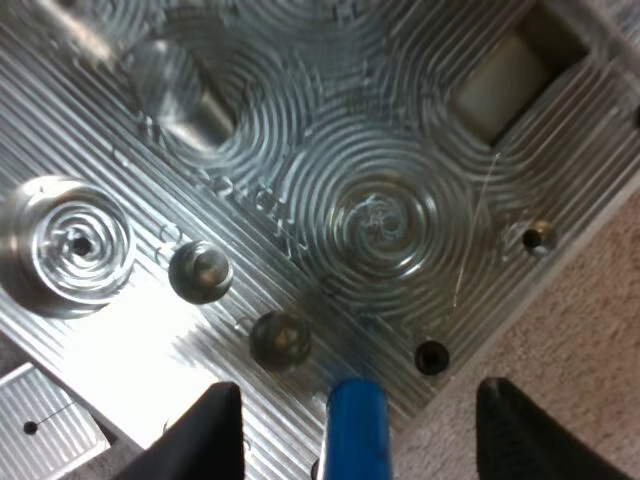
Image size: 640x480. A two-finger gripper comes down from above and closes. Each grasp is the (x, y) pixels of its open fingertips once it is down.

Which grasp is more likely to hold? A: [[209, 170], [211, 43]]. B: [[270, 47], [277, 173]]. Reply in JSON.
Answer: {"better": "A", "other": "slips"}

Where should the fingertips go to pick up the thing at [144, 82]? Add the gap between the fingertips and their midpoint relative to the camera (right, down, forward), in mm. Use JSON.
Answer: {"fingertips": [[136, 146], [248, 64]], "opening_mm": 37, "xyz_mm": [-36, -38, 161]}

